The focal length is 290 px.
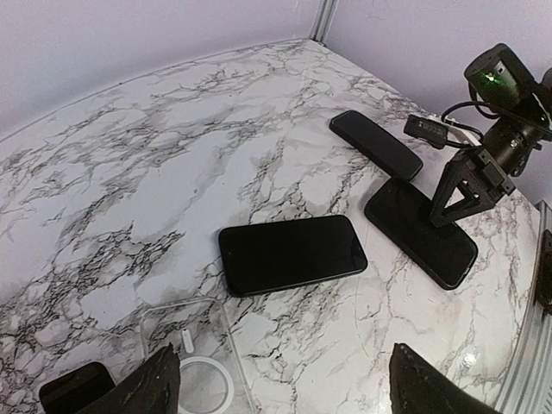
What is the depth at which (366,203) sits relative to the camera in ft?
1.124

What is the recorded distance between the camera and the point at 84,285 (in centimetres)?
22.6

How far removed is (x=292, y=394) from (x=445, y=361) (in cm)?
16.8

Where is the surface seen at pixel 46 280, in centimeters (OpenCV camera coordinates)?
(-23.1, 6.6, 21.6)

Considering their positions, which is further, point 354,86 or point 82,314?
point 354,86

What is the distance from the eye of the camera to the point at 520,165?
0.260m

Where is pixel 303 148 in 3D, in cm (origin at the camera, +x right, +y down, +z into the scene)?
(3.0, -8.7, 39.0)

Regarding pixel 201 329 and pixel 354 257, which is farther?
pixel 354 257

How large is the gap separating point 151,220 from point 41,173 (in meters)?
0.181

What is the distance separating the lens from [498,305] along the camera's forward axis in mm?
299

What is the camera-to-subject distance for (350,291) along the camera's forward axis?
0.915ft

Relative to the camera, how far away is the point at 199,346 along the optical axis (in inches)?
8.74

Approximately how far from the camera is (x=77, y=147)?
0.318 metres

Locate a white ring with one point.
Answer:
(228,380)

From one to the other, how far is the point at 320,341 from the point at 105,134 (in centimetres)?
36.9

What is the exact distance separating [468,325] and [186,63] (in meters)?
0.611

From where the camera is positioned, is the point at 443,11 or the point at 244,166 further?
the point at 443,11

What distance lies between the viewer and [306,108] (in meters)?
0.454
